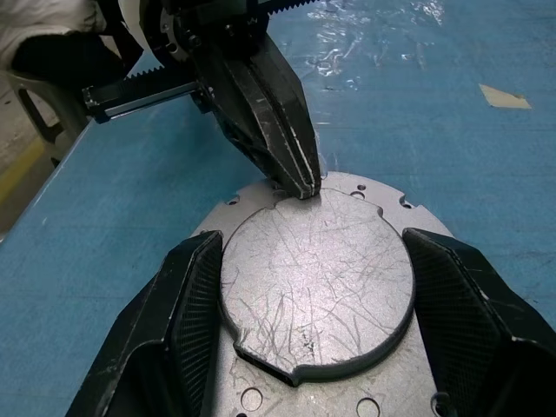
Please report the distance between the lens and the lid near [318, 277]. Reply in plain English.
I'd estimate 3.5 inches.
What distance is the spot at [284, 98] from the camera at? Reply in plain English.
Approximately 4.5 inches.
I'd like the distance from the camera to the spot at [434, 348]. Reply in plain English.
It's about 3.2 inches away.
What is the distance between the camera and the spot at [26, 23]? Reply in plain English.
Looks like 34.6 inches.
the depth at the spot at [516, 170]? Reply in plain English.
Estimated at 7.2 inches.
